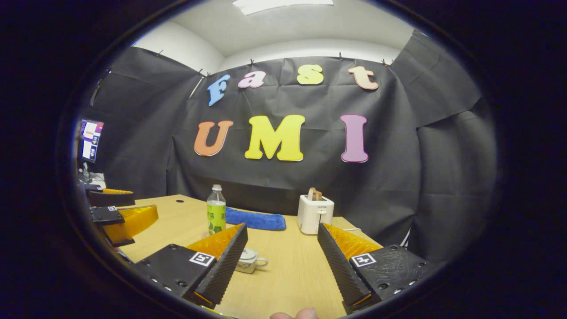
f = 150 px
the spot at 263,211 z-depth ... 79.5 cm.
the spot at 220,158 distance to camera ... 88.3 cm.
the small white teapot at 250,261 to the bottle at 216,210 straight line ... 21.5 cm.
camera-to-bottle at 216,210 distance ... 37.4 cm.
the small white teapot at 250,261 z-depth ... 22.6 cm.
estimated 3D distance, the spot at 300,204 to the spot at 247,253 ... 42.1 cm.
